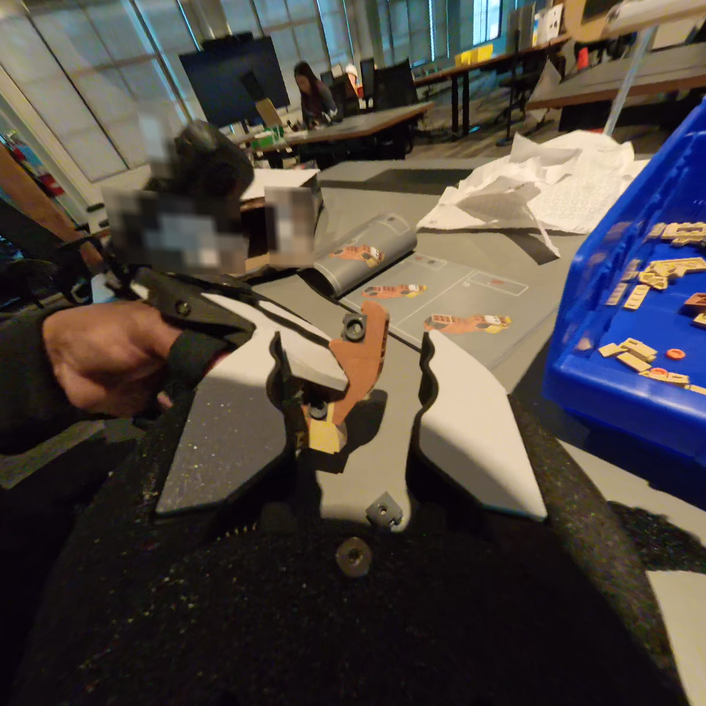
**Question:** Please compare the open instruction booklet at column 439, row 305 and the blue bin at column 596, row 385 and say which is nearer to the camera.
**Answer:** I'd say the blue bin.

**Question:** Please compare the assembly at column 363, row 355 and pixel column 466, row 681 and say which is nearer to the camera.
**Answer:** I'd say pixel column 466, row 681.

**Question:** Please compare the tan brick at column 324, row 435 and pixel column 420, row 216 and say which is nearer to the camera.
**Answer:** I'd say the tan brick at column 324, row 435.

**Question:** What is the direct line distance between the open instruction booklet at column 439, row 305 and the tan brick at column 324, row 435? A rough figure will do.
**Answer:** About 18 centimeters apart.

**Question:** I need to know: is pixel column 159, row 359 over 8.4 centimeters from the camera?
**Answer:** yep

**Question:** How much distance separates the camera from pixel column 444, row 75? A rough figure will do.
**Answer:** I'd estimate 359 centimeters.

